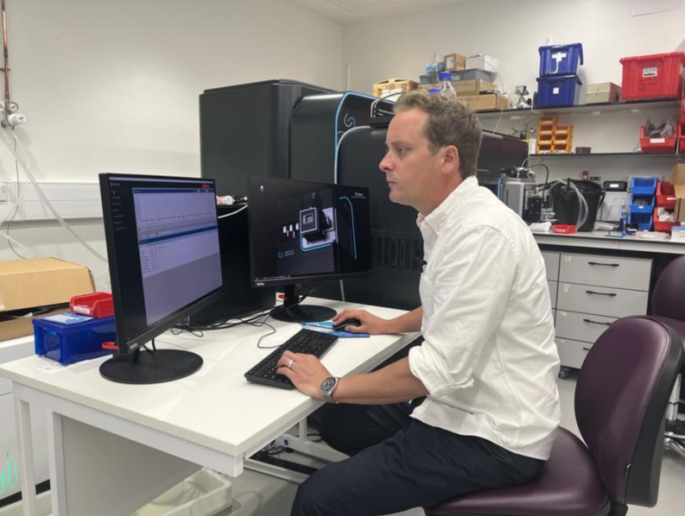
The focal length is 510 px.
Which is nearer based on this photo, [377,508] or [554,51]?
[377,508]

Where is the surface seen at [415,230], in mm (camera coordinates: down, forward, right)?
(-102, 1901, 271)

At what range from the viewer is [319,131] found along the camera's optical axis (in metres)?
2.09

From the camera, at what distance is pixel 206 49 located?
409 cm

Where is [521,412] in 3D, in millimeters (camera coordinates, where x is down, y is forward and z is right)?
(340, 1120, 393)

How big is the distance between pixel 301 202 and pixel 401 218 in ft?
1.42

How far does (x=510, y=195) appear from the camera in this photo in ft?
7.50

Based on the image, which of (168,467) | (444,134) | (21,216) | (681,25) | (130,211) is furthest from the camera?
(681,25)

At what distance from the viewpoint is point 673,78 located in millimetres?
3535

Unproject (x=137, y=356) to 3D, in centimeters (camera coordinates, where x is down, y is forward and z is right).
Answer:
(25, 127, -51)

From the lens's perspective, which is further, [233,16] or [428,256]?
[233,16]

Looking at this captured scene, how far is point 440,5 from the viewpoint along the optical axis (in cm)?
497

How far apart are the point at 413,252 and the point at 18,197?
228cm

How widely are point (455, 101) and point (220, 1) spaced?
363 cm

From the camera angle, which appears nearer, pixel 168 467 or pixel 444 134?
pixel 444 134

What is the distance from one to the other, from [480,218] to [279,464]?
156cm

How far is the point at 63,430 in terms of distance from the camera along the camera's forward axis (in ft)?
3.91

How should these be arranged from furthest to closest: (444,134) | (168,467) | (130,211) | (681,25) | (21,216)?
(681,25) → (21,216) → (168,467) → (444,134) → (130,211)

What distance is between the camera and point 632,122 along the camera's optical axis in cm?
409

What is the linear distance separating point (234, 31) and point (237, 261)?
130 inches

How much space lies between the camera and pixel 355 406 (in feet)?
5.10

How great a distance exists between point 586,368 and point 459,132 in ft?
2.31

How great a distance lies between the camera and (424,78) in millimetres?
4773
